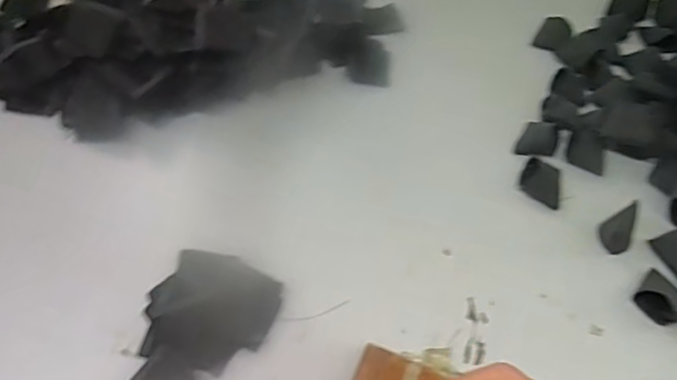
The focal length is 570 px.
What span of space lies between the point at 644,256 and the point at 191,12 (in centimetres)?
45.5

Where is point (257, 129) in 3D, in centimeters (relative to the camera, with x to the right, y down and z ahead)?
(-7.9, -6.0, 55.5)

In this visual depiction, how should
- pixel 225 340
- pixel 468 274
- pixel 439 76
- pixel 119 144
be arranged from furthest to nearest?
pixel 439 76
pixel 119 144
pixel 468 274
pixel 225 340

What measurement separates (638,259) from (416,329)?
0.197m

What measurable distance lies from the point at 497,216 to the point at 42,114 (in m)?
0.434

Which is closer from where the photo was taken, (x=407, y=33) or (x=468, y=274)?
(x=468, y=274)

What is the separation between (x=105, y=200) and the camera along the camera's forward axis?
50.1 centimetres

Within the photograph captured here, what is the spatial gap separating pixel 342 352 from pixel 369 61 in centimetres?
31.2

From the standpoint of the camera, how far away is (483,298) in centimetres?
45.3

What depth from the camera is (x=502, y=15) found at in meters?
0.651

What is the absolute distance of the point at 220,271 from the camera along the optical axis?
43.7 cm

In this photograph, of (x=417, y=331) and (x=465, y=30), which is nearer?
(x=417, y=331)

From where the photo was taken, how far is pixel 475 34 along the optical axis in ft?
2.080

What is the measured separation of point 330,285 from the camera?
17.68 inches

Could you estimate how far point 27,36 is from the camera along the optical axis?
1.849 ft

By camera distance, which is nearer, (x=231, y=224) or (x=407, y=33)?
(x=231, y=224)

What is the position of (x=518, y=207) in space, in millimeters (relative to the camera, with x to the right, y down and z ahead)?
(158, 16, 499)

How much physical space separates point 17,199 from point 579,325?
18.91 inches

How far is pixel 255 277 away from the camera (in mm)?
440

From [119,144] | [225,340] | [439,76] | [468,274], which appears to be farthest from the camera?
[439,76]

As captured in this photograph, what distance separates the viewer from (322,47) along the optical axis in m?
0.594

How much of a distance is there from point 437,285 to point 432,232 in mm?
48

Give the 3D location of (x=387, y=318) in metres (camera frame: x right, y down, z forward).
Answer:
(0.038, 0.098, 0.439)
